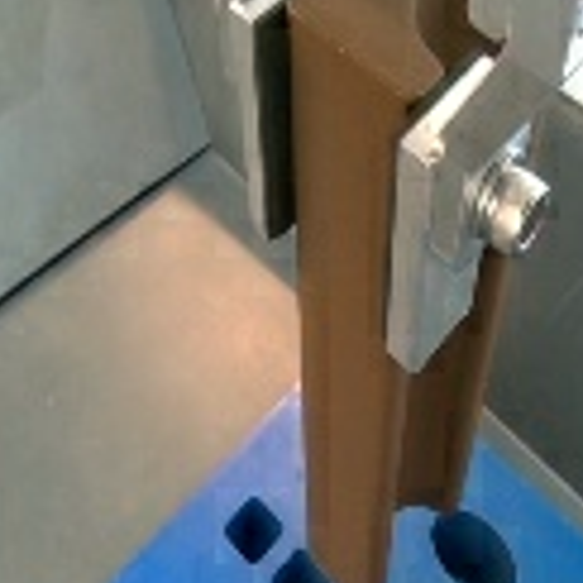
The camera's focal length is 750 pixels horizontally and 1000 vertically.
**Question:** What is the depth value of the block seen at (365,375)?
**Answer:** 0.157 metres

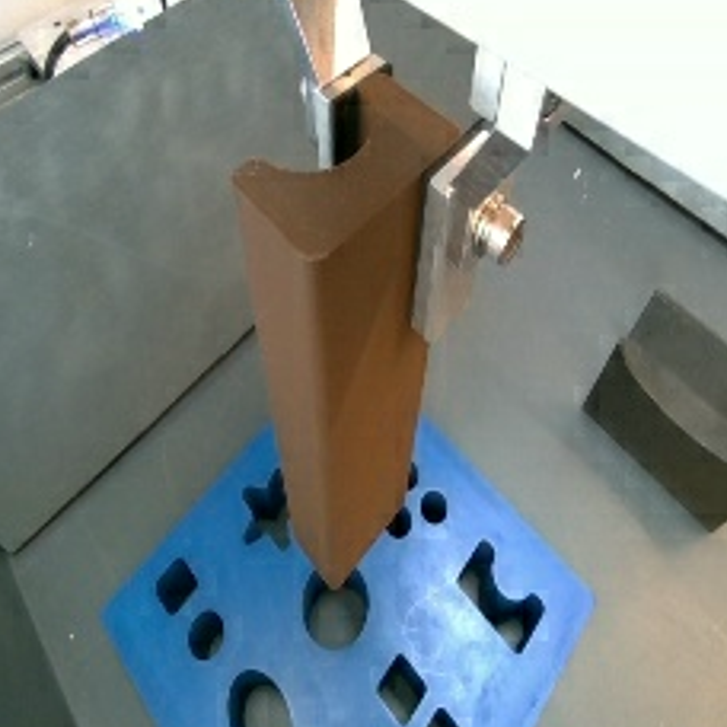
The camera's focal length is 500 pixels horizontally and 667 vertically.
**Question:** What is the depth value of the spot at pixel (715,620)?
**Answer:** 0.361 metres

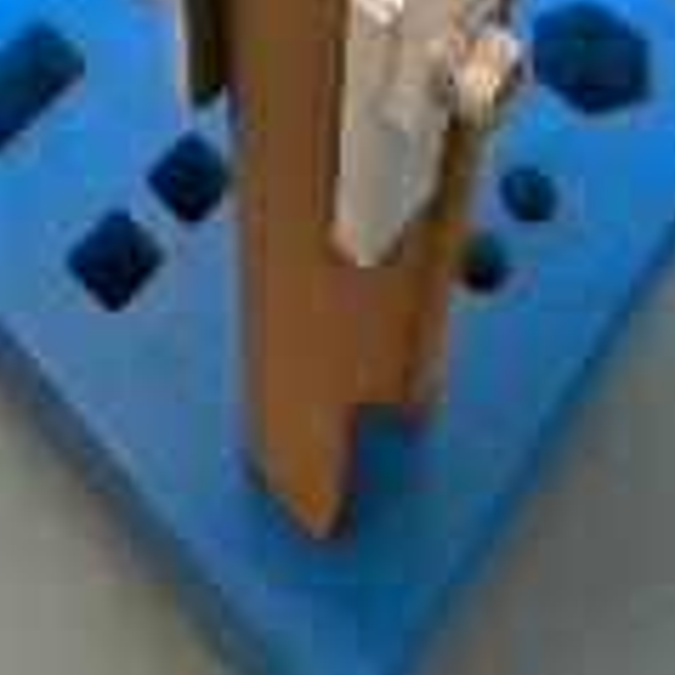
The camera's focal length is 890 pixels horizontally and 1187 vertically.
**Question:** What is the depth value of the blue board seen at (110,439)?
**Answer:** 0.235 metres

